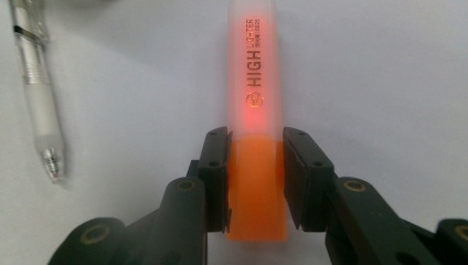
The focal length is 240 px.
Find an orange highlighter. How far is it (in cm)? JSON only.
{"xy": [257, 203], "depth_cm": 7.8}
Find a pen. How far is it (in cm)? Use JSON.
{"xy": [28, 29], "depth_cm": 13.7}
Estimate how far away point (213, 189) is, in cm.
7.2
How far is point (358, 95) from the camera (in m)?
0.13
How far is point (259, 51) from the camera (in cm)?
9.2
